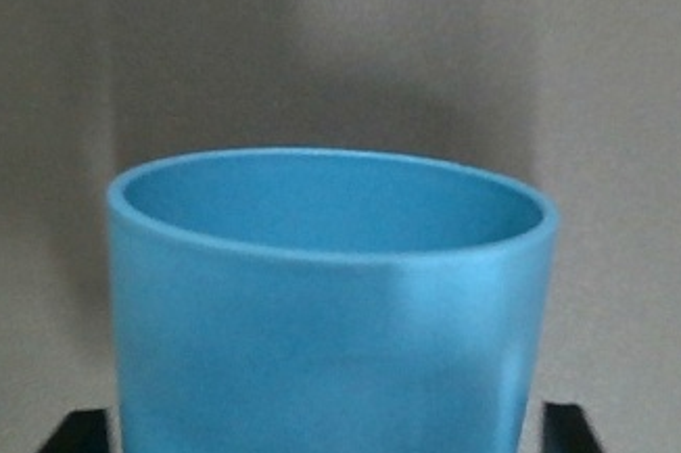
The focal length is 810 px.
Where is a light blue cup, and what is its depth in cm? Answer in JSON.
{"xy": [331, 310], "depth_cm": 11.3}
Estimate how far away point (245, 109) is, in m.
0.18
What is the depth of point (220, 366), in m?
0.12
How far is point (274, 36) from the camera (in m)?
0.17
